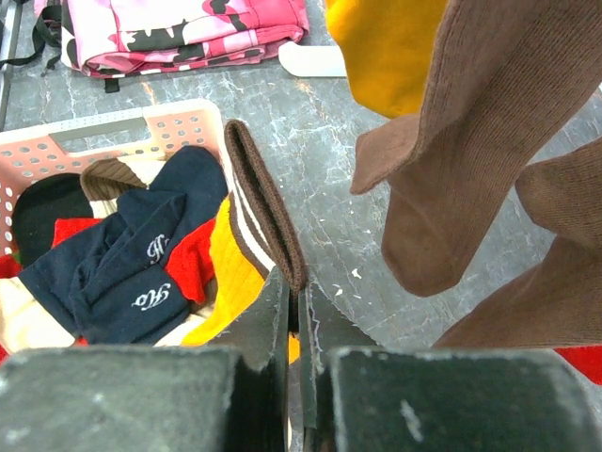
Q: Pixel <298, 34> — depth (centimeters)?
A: 47.0 centimeters
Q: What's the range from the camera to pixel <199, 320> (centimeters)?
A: 33.4 centimeters
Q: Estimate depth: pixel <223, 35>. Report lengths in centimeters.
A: 46.1 centimeters
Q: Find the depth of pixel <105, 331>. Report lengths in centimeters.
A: 31.3 centimeters
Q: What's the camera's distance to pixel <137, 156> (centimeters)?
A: 38.9 centimeters
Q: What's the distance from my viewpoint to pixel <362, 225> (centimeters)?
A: 41.6 centimeters
